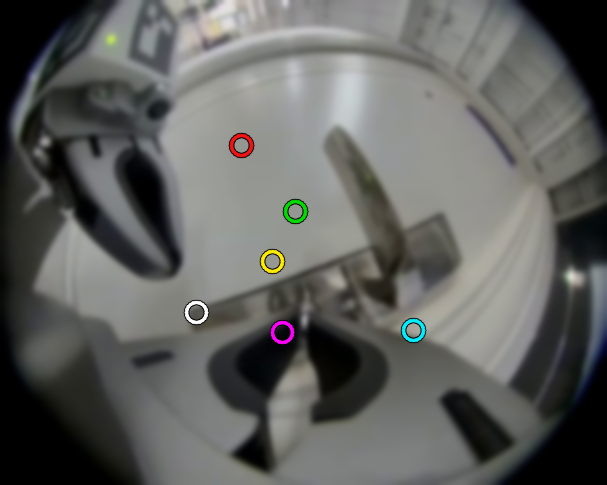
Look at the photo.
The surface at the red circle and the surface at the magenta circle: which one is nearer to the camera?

It looks like the surface at the magenta circle is nearer.

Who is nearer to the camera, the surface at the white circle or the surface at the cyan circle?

I'd say the surface at the cyan circle.

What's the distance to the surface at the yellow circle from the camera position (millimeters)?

About 143 mm from the camera.

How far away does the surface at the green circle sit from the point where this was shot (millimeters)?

About 153 mm from the camera.

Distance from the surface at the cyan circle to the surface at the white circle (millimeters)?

Around 225 mm.

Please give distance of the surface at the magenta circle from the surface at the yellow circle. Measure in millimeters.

Looks like 82 mm.

